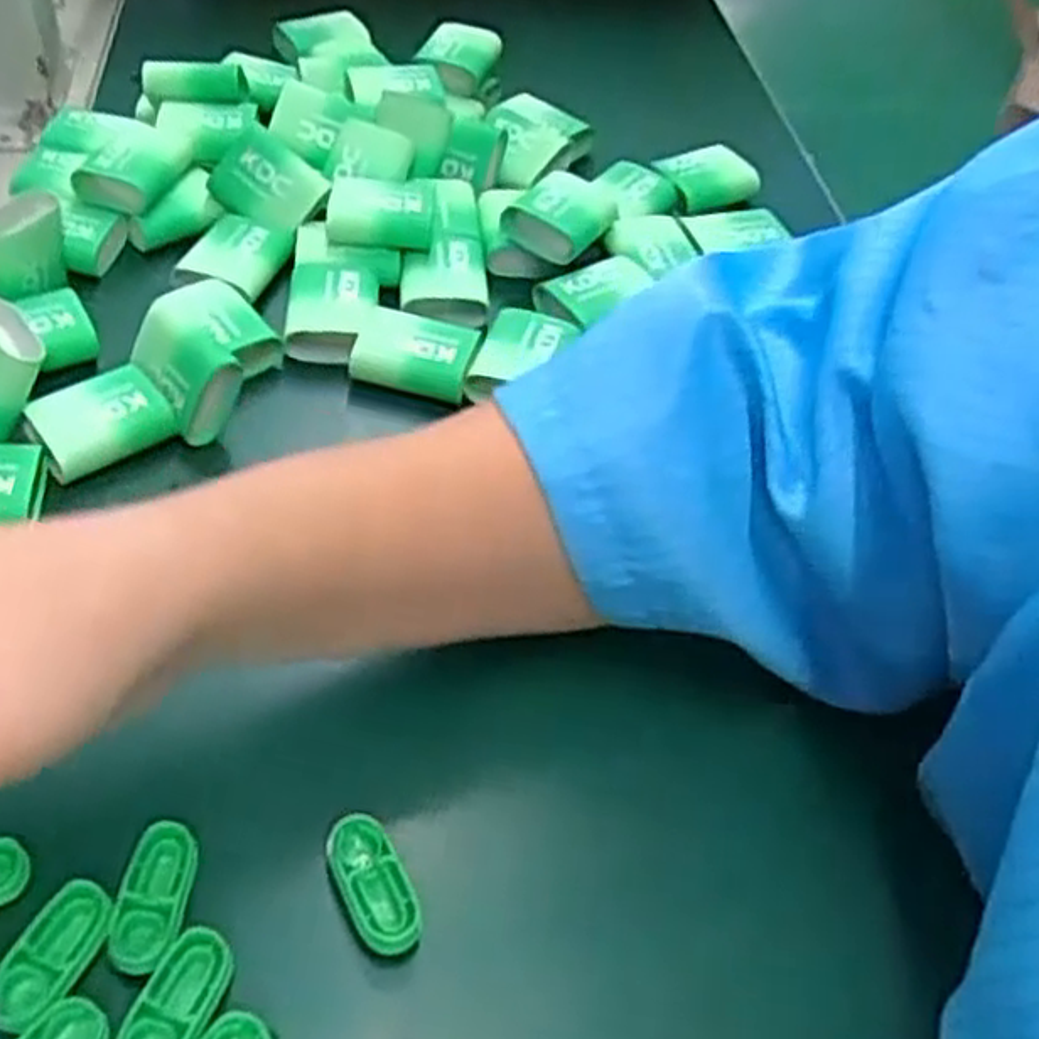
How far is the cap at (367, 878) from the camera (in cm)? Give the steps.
Endpoints: (342, 816), (403, 959)
Real span ≈ 3.8 cm
Span in the image = √((403 − 342)² + (959 − 816)²) = 155 px
Focal length ≈ 1140 px
Depth = focal length × real span / span in the image = 1140 × 3.8 / 155 = 27.9 cm
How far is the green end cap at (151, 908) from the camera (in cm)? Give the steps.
Endpoints: (172, 820), (131, 978)
Real span ≈ 3.9 cm
Span in the image = √((172 − 131)² + (978 − 820)²) = 163 px
Depth = focal length × real span / span in the image = 1140 × 3.9 / 163 = 27.3 cm
